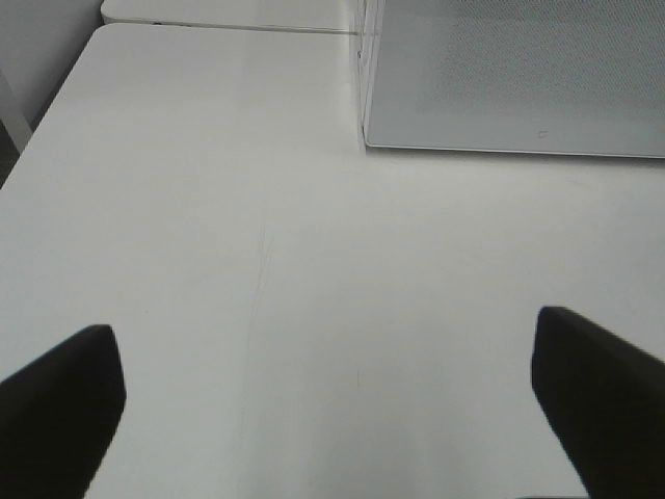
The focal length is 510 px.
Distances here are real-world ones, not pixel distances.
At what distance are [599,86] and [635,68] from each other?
0.031m

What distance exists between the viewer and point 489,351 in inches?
15.48

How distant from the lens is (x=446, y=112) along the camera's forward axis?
49.4 cm

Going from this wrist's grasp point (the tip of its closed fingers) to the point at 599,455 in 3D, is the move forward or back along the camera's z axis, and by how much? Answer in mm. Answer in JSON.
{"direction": "back", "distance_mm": 23}

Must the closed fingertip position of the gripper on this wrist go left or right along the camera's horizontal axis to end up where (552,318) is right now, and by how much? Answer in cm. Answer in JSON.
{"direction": "right", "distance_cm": 4.8}

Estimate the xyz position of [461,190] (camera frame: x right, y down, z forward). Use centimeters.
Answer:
(12.9, -3.6, 50.4)

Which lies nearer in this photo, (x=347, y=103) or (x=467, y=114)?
(x=467, y=114)

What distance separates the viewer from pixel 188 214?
0.476 metres

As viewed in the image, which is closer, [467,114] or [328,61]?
[467,114]

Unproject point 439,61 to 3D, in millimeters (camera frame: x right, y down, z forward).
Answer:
(95, -145, 454)

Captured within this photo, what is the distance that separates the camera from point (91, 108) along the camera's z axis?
0.575 meters

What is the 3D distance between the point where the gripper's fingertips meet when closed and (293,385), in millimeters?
264

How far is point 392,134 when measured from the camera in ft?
1.674

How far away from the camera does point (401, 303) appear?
1.377 feet

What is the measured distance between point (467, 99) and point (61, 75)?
48.8cm

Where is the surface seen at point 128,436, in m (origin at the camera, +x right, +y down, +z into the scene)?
(-0.134, 0.139, 0.344)

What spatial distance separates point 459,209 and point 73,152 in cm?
39.1

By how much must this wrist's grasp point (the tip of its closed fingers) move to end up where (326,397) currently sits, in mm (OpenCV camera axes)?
(-3, 89, 244)

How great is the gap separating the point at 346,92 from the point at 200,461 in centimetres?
43.0

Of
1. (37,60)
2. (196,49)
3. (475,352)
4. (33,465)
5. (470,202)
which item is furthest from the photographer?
(196,49)

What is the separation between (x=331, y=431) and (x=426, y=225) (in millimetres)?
209

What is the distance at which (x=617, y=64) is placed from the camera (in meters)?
0.454

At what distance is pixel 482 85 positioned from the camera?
47.2cm

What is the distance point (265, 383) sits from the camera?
371 millimetres

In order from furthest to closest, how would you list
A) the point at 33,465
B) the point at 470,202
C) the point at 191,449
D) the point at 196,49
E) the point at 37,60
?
the point at 196,49 → the point at 37,60 → the point at 470,202 → the point at 191,449 → the point at 33,465

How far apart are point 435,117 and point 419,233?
11.7 centimetres

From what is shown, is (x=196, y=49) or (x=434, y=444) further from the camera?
(x=196, y=49)
